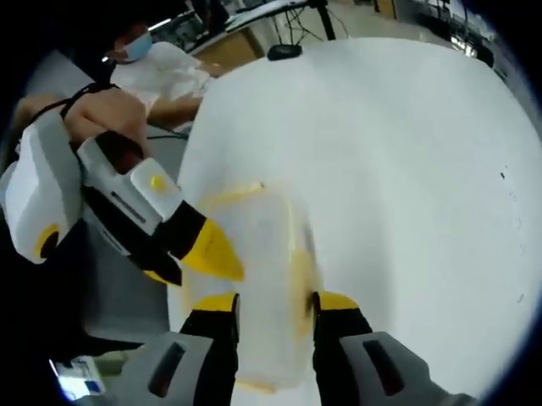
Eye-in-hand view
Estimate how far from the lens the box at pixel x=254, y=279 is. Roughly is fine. Its depth is about 20 cm.
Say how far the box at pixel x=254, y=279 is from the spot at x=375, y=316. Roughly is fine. roughly 14 cm
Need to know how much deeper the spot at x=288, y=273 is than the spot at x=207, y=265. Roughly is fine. About 10 cm further away.
